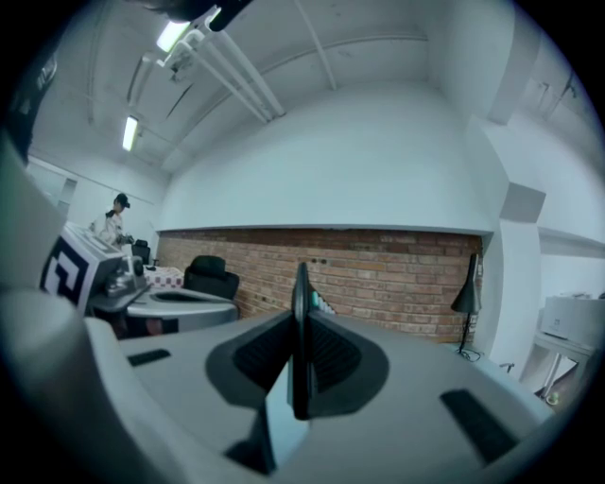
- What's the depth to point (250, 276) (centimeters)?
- around 113.7 centimeters
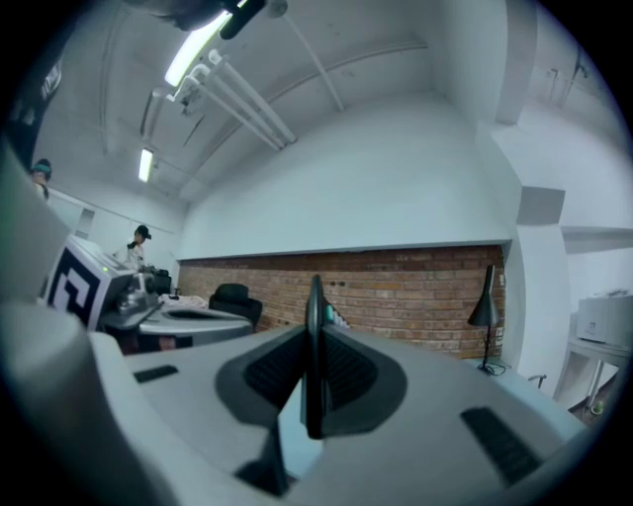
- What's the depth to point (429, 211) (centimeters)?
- around 69.2 centimeters
